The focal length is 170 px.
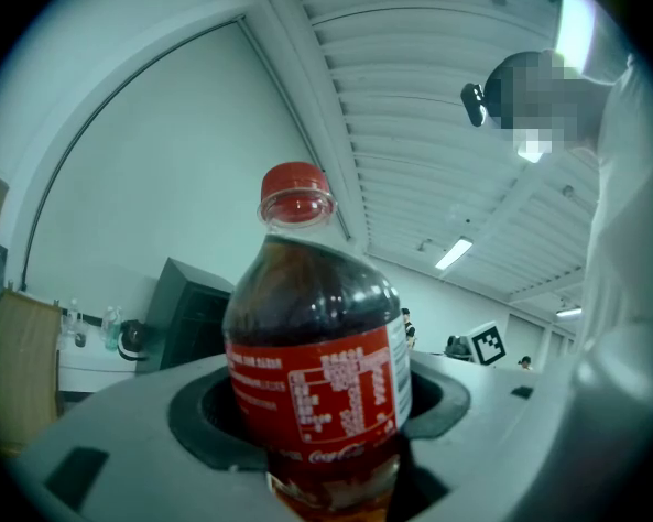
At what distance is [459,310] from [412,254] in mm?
1724

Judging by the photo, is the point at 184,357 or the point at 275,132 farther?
the point at 275,132

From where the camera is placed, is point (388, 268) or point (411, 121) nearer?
point (411, 121)

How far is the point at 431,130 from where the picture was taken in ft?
3.800

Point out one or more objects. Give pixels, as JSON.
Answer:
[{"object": "bottle", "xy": [318, 357]}]

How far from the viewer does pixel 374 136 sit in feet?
4.963

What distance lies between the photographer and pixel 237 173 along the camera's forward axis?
106.8 centimetres

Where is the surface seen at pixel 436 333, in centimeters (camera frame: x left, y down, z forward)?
(-241.9, 156.7, 309.2)

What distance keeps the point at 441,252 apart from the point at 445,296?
1215 millimetres

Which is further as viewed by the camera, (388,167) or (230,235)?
(388,167)

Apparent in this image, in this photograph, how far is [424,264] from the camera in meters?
3.615

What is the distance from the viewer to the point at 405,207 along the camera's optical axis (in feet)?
7.711

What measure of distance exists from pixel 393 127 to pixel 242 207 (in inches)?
63.14

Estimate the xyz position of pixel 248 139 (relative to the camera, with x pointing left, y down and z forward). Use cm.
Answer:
(58.6, -93.0, 102.7)

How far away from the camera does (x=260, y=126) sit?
41.76 inches

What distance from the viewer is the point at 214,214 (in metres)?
1.020

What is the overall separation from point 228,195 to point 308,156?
1049mm

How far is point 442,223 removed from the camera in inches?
87.35
